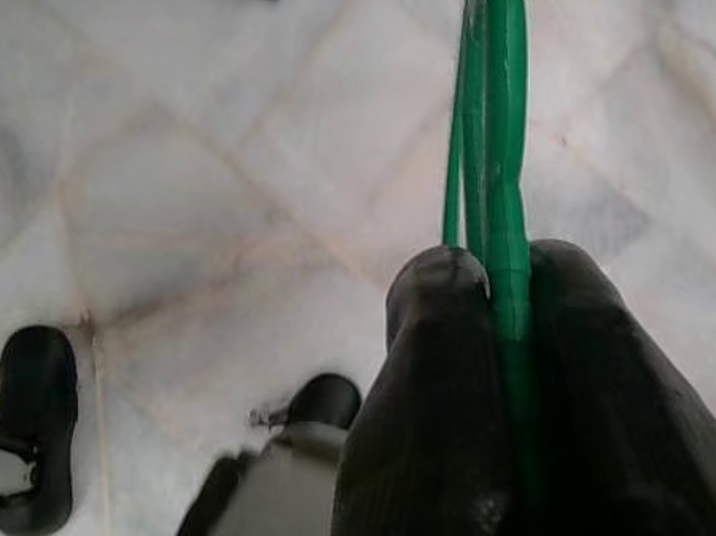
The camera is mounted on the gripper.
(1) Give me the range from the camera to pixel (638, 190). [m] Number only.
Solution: 0.675
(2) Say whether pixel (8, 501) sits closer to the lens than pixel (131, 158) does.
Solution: yes
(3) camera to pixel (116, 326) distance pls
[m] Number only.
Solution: 0.652
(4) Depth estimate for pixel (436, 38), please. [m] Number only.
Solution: 0.697
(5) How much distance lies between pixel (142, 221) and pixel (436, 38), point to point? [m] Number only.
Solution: 0.370
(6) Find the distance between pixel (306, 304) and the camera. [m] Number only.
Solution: 0.653
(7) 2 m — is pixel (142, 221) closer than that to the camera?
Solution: yes
